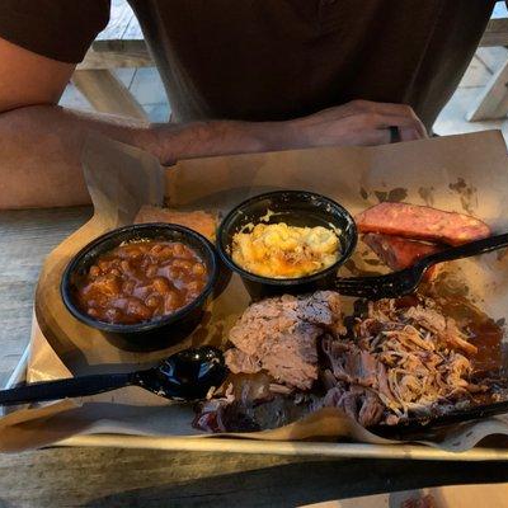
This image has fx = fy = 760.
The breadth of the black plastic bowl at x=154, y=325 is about 0.101 meters.
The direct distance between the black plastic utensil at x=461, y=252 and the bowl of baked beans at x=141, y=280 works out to 0.211 meters.
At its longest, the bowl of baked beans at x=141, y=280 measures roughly 0.104 meters.
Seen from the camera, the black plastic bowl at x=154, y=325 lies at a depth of 0.457 meters.
